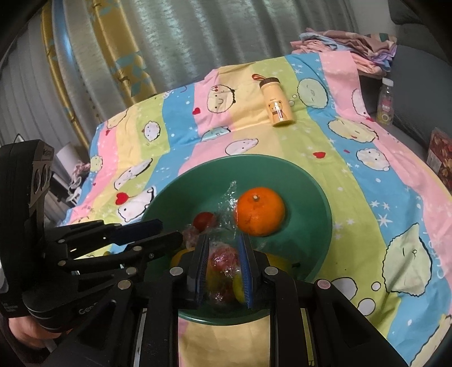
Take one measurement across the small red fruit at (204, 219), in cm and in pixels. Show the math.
Actual size ≈ 3.5 cm
Endpoints: (193, 226), (214, 214)
Size in pixels = √((214 - 193)² + (226 - 214)²) = 24 px
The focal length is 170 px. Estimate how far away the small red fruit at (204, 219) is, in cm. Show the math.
Distance = focal length · actual size / size in pixels = 170 · 3.5 / 24 = 24.8 cm
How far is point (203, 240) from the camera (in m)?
0.112
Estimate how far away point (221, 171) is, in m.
0.248
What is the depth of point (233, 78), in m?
0.472
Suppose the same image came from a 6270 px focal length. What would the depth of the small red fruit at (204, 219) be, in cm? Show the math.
Distance = focal length · actual size / size in pixels = 6270 · 3.5 / 24 = 914.4 cm
